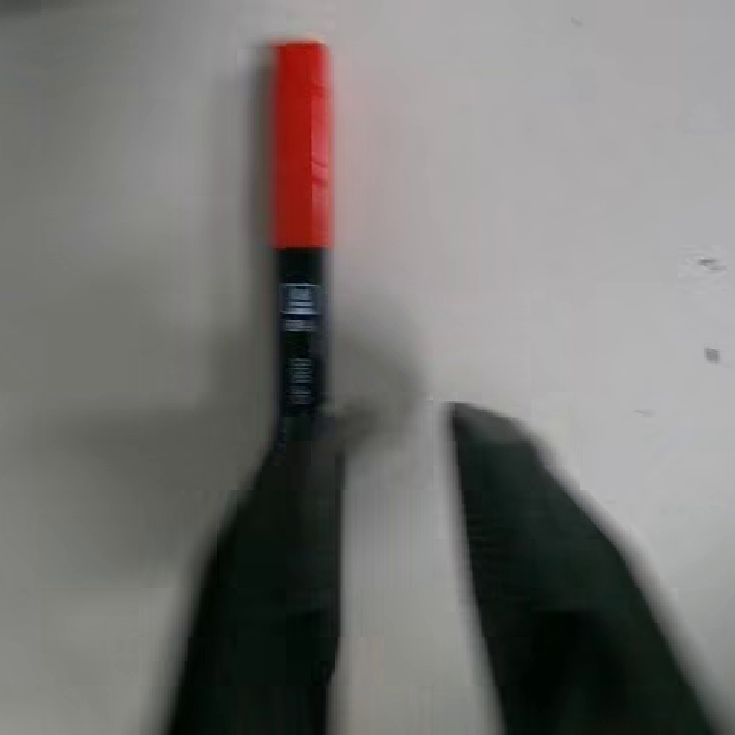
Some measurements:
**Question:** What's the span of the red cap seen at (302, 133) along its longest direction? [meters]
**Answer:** 0.032

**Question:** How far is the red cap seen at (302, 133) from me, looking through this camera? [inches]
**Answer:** 3.9

